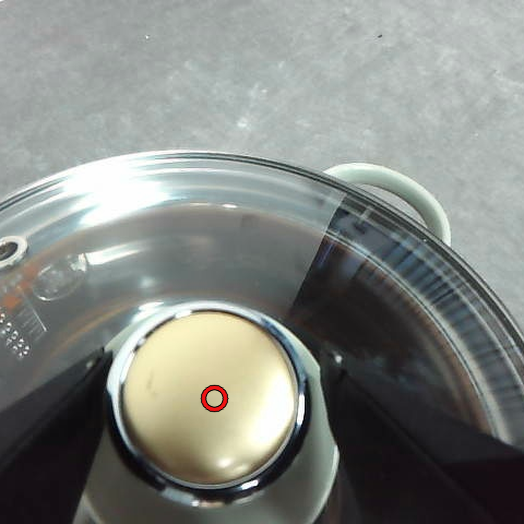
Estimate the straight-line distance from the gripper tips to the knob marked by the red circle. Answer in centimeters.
1.9

